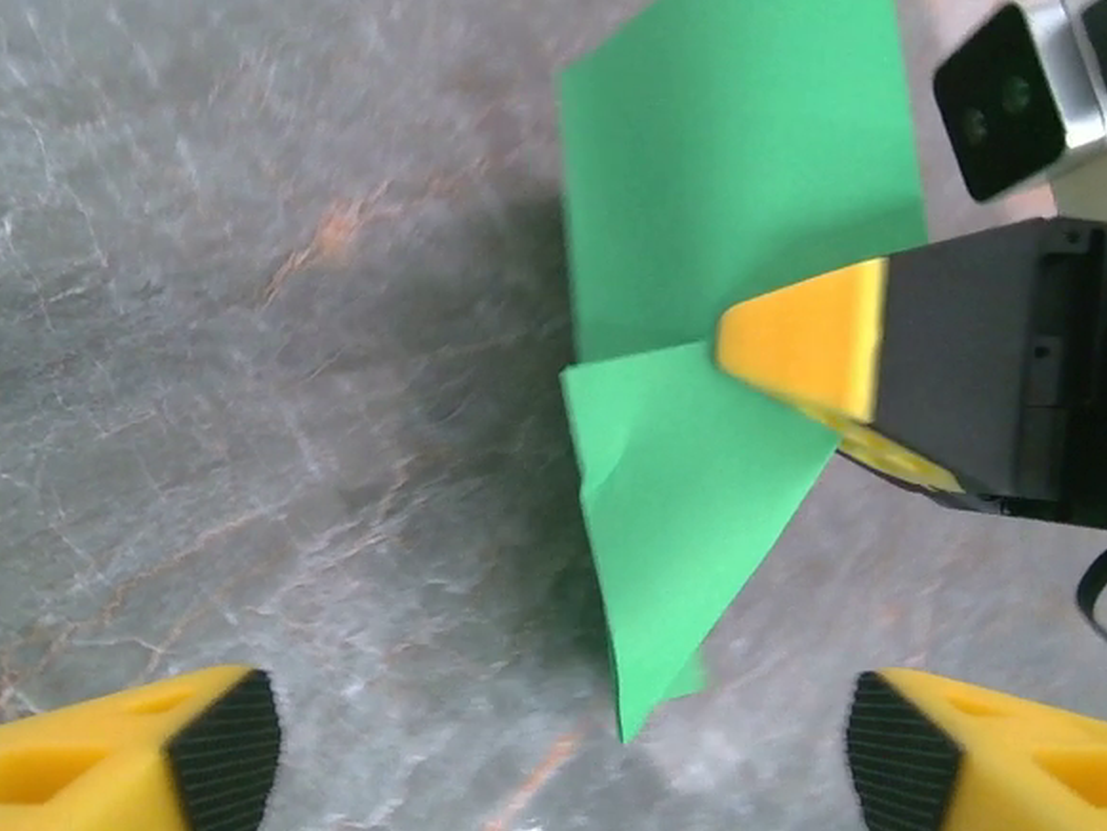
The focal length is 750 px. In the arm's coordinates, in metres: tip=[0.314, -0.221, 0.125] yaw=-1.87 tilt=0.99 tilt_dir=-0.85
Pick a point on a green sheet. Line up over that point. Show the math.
Green sheet: at (742, 161)
Spot straight below the gripper: (270, 699)
Gap right in the image ≈ 0.069 m
Gap up in the image ≈ 0.124 m
Image right, in the arm's axes = (cos(yaw), sin(yaw)) = (cos(-1.87), sin(-1.87)) = (-0.295, -0.956)
Image up, in the arm's axes = (-sin(yaw), cos(yaw)) = (0.956, -0.295)
Move = gap right × image right + gap up × image up = 0.069 × (-0.295, -0.956) + 0.124 × (0.956, -0.295) = (0.098, -0.103) m
Goal = tip + move = (0.314, -0.221) + (0.098, -0.103) = (0.412, -0.324) m
Distance to move = √(0.098² + (-0.103)²) = 0.142 m
Lined up before the move (within 0.02 m)? 0.142 ≥ 0.02, so no
